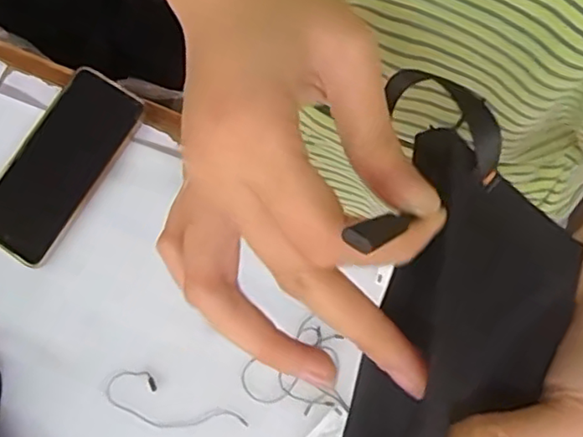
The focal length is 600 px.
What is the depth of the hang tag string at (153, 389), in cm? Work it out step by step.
Edge pixels: (122, 370), (244, 426)
Real size ≈ 10.3 cm
Apparent size = √((244 - 122)² + (426 - 370)²) = 134 px
Depth = focal length · real size / apparent size = 600 · 10.3 / 134 = 46.1 cm
